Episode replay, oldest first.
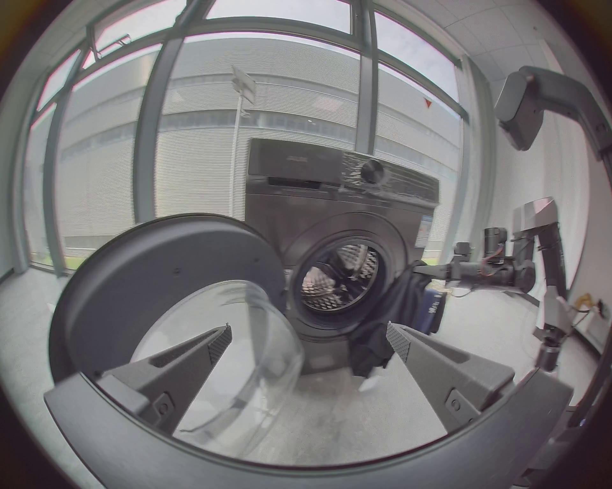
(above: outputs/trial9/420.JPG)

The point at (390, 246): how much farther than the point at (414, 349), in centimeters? 40 cm
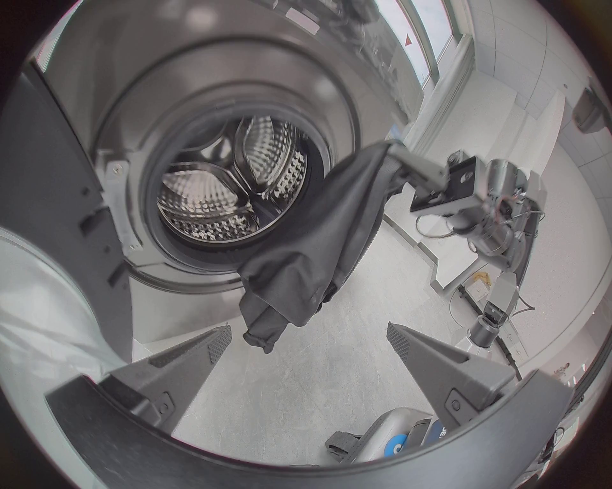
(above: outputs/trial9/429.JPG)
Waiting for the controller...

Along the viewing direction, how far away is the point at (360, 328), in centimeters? 75 cm
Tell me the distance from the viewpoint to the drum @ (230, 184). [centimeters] 49 cm
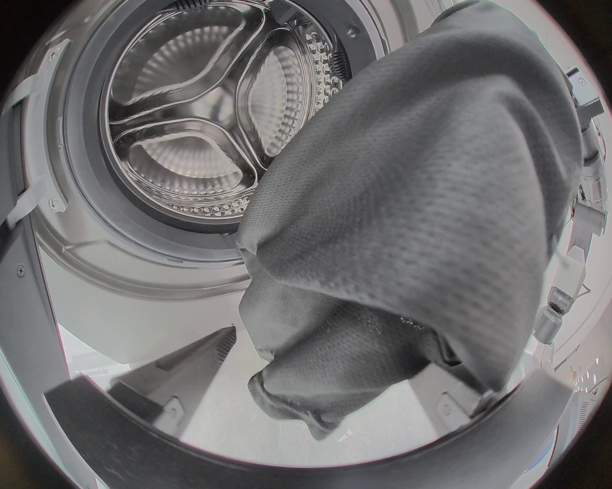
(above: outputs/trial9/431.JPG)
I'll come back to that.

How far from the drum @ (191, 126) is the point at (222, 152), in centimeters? 10 cm
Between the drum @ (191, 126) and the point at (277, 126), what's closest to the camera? the drum @ (191, 126)
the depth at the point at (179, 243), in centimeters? 15 cm
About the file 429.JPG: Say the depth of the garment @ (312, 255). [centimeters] 16 cm
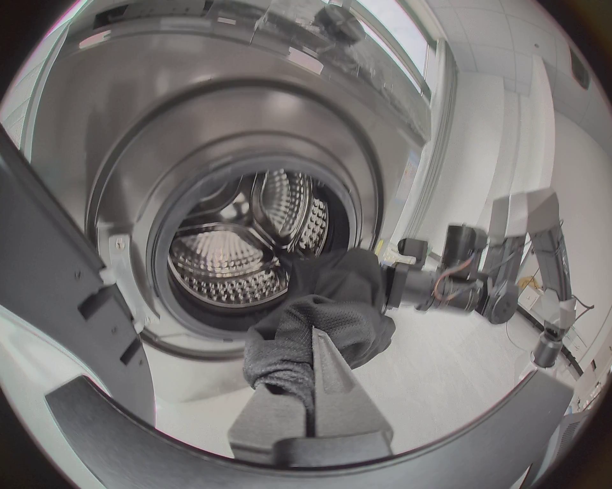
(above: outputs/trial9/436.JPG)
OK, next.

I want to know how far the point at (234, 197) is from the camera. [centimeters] 40 cm
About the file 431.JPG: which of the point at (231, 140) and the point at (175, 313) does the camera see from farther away the point at (231, 140)
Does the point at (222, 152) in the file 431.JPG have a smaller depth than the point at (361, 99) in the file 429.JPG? no
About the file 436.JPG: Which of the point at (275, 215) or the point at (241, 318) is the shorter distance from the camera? the point at (241, 318)
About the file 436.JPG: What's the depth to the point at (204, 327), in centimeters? 21 cm
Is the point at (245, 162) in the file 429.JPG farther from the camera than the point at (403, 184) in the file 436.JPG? yes
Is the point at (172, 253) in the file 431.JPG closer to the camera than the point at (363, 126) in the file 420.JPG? yes
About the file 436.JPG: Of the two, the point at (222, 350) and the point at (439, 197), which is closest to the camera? the point at (222, 350)
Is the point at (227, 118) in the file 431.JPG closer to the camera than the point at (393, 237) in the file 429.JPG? yes
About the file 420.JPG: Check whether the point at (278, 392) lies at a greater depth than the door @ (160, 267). yes
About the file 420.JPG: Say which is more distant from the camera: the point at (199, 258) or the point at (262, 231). the point at (262, 231)
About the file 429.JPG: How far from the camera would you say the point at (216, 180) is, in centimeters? 45 cm
